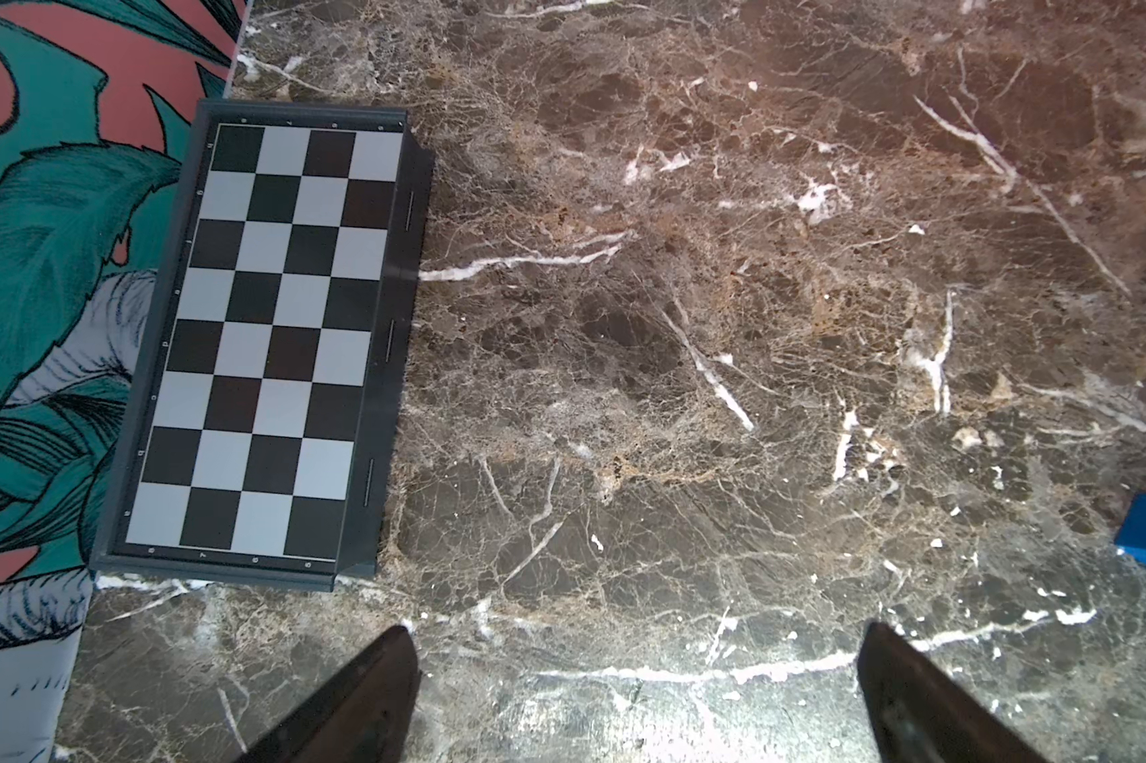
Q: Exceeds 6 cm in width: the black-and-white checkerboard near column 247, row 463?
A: yes
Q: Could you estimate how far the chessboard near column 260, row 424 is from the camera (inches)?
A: 9.3 in
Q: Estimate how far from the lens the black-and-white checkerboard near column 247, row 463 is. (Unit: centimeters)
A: 23.3 cm
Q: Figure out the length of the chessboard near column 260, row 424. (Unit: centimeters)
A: 24.5 cm
